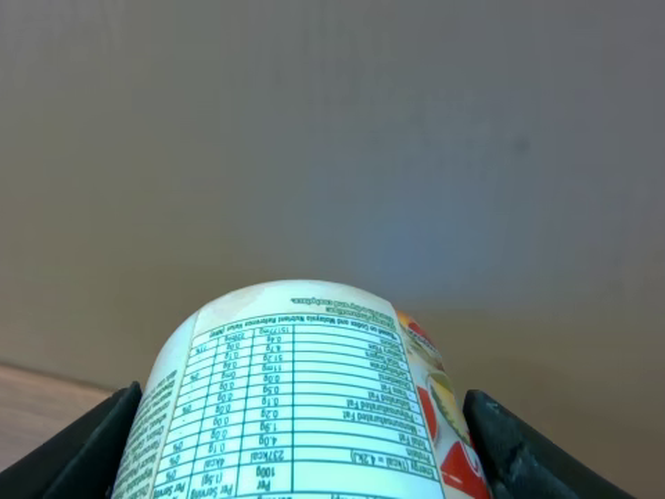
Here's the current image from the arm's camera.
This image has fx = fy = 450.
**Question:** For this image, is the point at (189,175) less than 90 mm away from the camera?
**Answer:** Nope.

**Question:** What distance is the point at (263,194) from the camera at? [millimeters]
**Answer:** 223 mm.

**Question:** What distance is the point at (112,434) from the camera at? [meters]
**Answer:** 0.076 m.

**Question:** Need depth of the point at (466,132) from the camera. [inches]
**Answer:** 7.1 in.

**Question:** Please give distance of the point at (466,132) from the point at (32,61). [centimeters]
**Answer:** 21.6 cm.

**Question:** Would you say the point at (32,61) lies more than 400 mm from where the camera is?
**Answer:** Nope.

